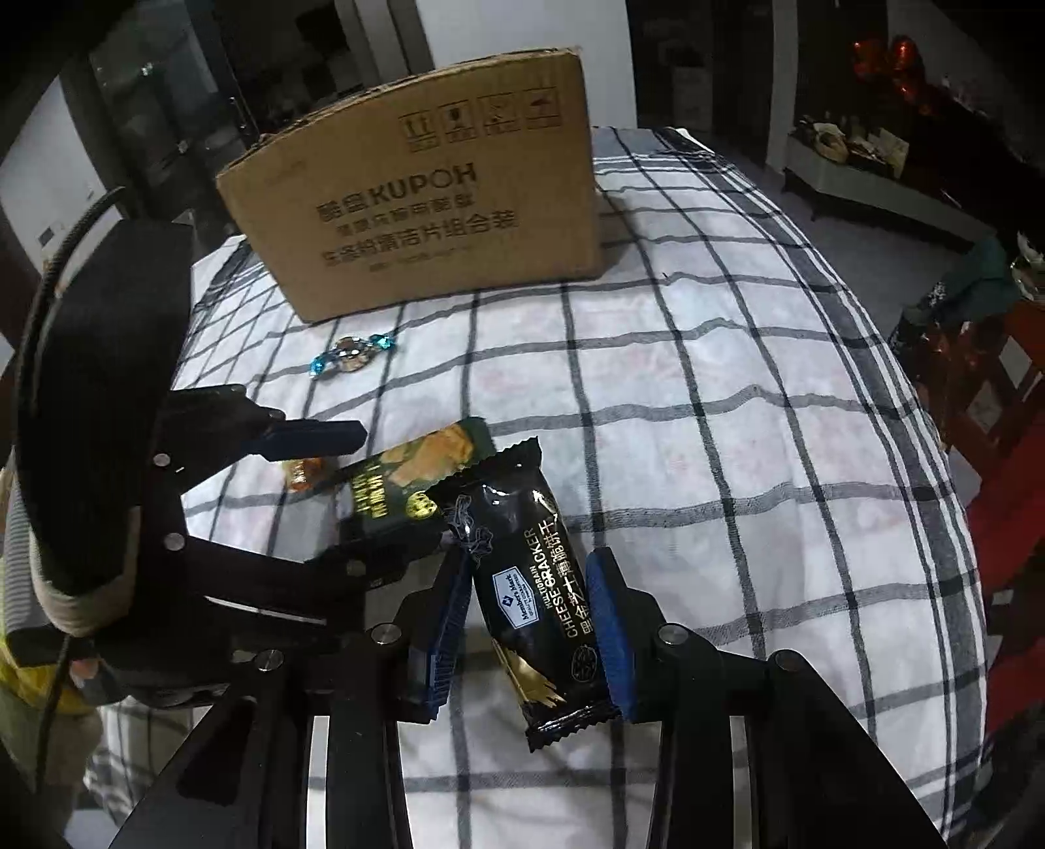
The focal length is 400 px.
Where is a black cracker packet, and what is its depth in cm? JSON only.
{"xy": [498, 505], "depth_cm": 12.4}
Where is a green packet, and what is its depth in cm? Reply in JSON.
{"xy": [411, 526], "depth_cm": 15.0}
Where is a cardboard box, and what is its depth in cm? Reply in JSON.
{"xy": [455, 178], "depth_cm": 18.2}
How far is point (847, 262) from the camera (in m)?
1.262
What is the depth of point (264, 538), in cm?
18.9
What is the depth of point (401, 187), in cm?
18.5
